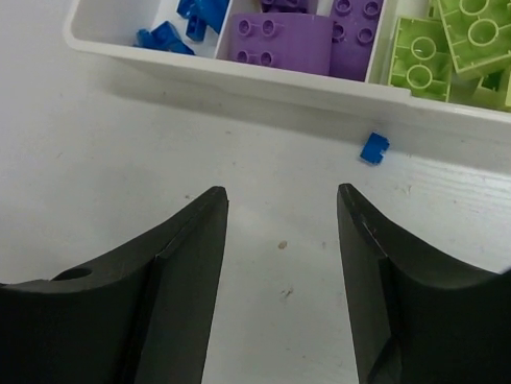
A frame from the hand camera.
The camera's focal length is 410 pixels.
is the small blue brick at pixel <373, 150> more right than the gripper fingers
Yes.
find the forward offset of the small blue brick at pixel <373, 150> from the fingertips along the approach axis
Approximately 6.3 centimeters.
